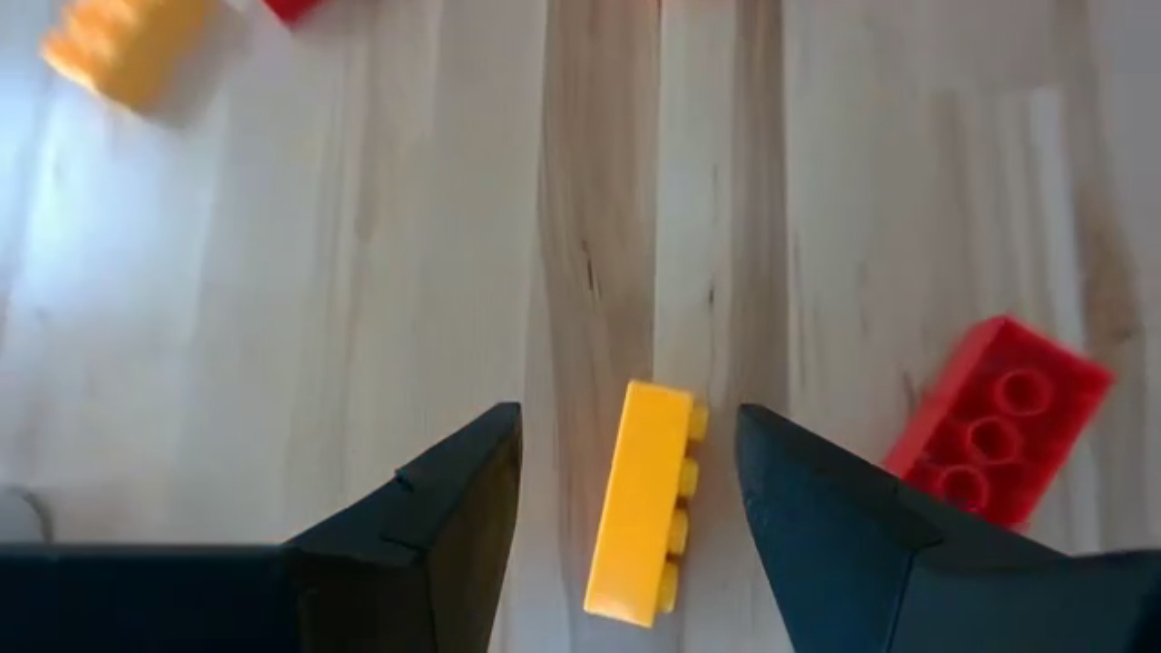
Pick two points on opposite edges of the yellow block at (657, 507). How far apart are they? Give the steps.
Actual span: about 2.5 cm
Edges: (605, 497), (688, 513)
Span in pixels = sqrt((688 - 605)^2 + (513 - 497)^2) = 85 px
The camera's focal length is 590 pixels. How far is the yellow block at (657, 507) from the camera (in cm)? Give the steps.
Depth = focal length * actual span / span in pixels = 590 * 2.5 / 85 = 17.4 cm
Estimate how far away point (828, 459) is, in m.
0.082
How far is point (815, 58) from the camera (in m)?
0.212
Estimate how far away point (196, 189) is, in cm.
24.1
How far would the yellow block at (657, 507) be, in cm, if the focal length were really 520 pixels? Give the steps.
Depth = focal length * actual span / span in pixels = 520 * 2.5 / 85 = 15.3 cm
